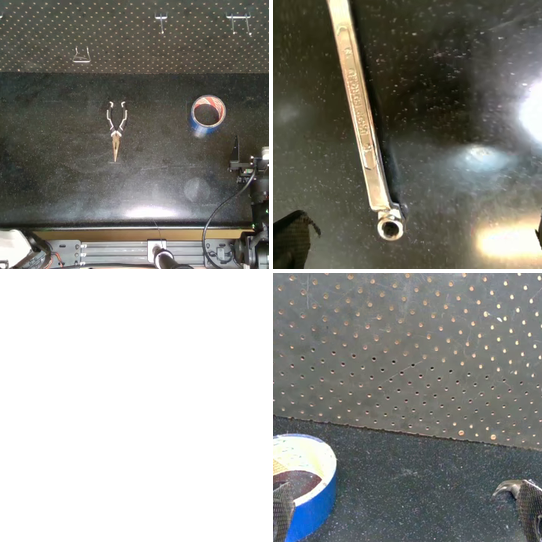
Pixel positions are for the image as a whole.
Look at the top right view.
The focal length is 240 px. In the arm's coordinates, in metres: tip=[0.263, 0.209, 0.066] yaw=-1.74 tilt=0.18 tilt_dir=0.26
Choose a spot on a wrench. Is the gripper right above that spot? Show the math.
Wrench: at (360, 112)
Spot straight below the gripper: (431, 165)
Gap right in the image ≈ -0.042 m
Gap up in the image ≈ 0.033 m
Image right, in the arm's axes = (cos(yaw), sin(yaw)) = (cos(-1.74), sin(-1.74)) = (-0.168, -0.986)
Image up, in the arm's axes = (-sin(yaw), cos(yaw)) = (0.986, -0.168)
Move = gap right × image right + gap up × image up = -0.042 × (-0.168, -0.986) + 0.033 × (0.986, -0.168) = (0.040, 0.036) m
Goal = tip + move = (0.263, 0.209) + (0.040, 0.036) = (0.303, 0.245) m
Length of the move = √(0.040² + 0.036²) = 0.054 m
Lined up (within 0.02 m)? 0.054 ≥ 0.02, so no
